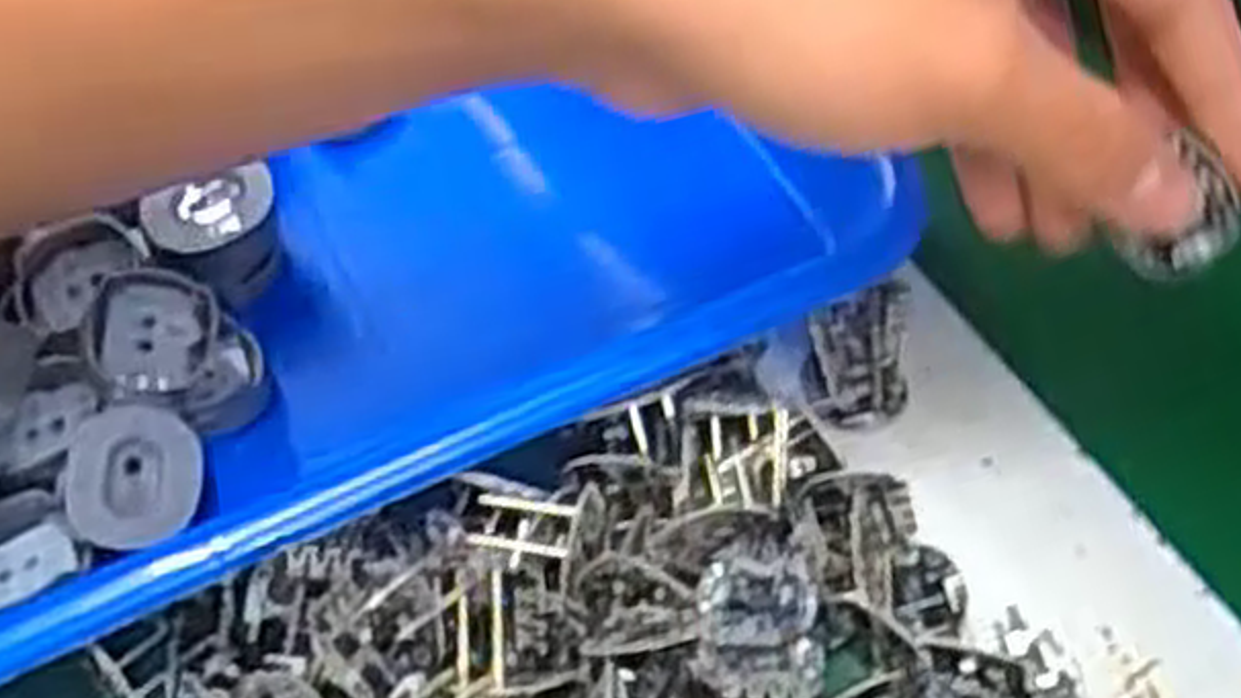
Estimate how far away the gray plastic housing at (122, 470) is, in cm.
31.1
